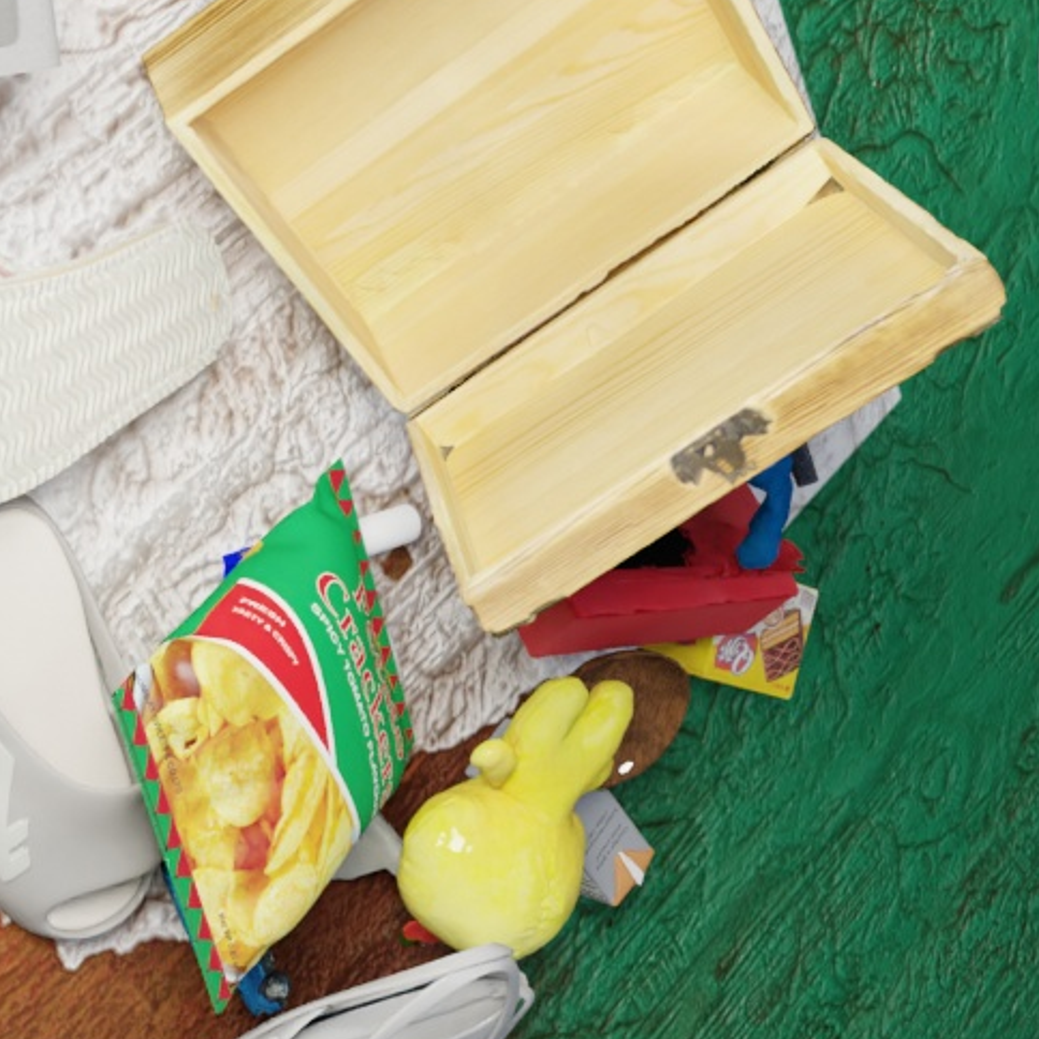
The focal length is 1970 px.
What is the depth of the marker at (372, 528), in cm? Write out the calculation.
Edges: (227, 568), (421, 514)
True size across the line of sight: about 11.8 cm
Size in the image = sqrt((421 - 227)^2 + (568 - 514)^2) = 201 px
Distance from the camera = focal length * true size / size in the image = 1970 * 11.8 / 201 = 115.7 cm
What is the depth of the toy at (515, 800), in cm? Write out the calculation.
Edges: (548, 681), (467, 950)
True size across the line of sight: about 16.9 cm
Size in the image = sqrt((548 - 467)^2 + (950 - 681)^2) = 281 px
Distance from the camera = focal length * true size / size in the image = 1970 * 16.9 / 281 = 118.5 cm
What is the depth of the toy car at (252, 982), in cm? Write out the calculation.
Edges: (163, 881), (290, 996)
True size across the line of sight: about 9.9 cm
Size in the image = sqrt((290 - 163)^2 + (996 - 881)^2) = 171 px
Distance from the camera = focal length * true size / size in the image = 1970 * 9.9 / 171 = 114.1 cm
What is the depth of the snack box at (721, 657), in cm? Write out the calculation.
Edges: (645, 647), (804, 647)
True size across the line of sight: about 11.2 cm
Size in the image = 804 - 645 = 159 px
Distance from the camera = focal length * true size / size in the image = 1970 * 11.2 / 159 = 138.8 cm
